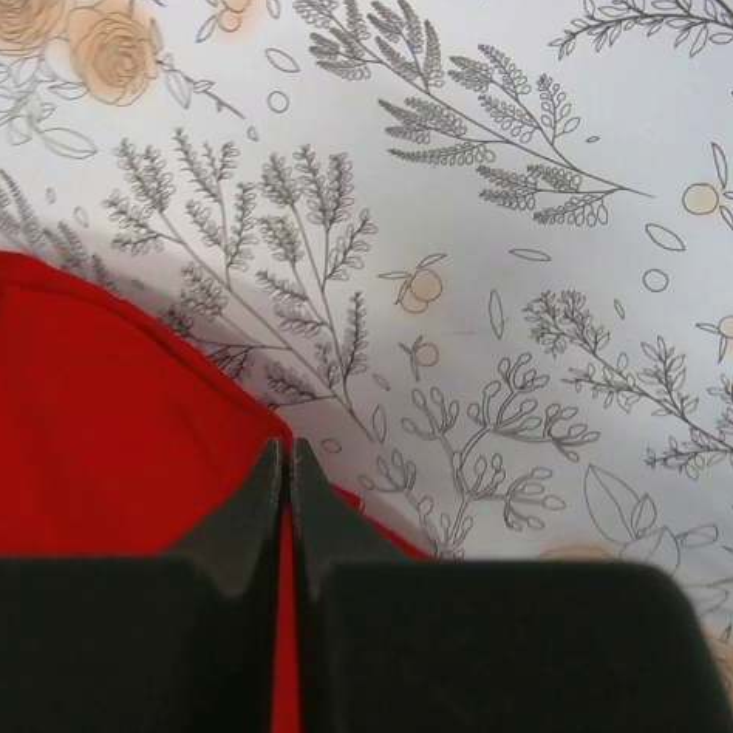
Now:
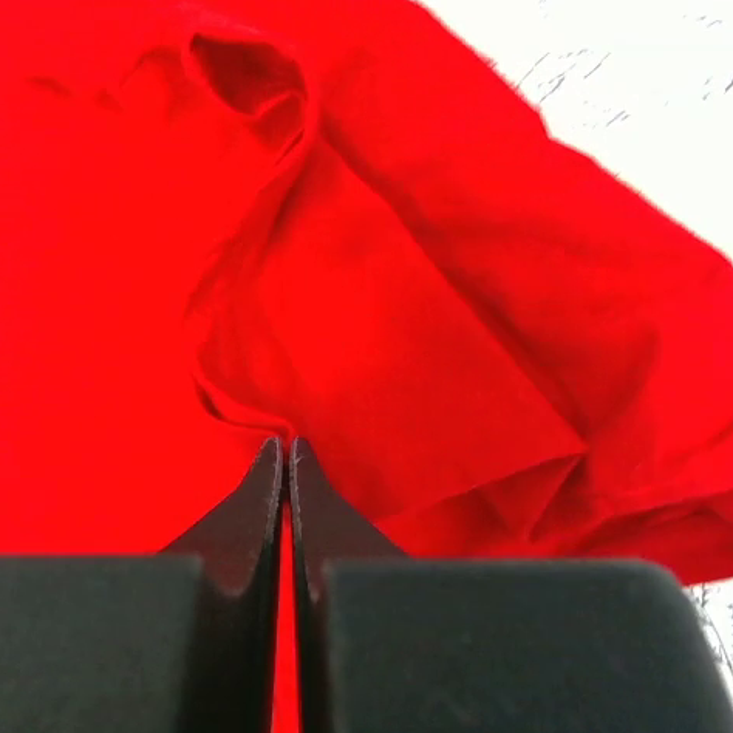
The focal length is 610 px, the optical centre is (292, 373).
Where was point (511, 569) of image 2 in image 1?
on the gripper
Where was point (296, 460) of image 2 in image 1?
on the gripper
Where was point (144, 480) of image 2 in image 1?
out of view
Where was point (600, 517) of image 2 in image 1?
out of view
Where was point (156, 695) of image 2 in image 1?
on the gripper
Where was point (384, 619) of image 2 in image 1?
on the gripper
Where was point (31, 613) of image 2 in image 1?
on the gripper
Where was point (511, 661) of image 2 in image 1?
on the gripper
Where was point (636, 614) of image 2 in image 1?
on the gripper
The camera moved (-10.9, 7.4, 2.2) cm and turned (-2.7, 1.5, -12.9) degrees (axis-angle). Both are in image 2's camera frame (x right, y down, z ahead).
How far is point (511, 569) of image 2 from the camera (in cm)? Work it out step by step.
Match in image 1: it moves with the camera, so can't triangulate
Depth ≈ 3.3 cm
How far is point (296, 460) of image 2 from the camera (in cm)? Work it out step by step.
Match in image 1: it moves with the camera, so can't triangulate
Depth ≈ 12.7 cm
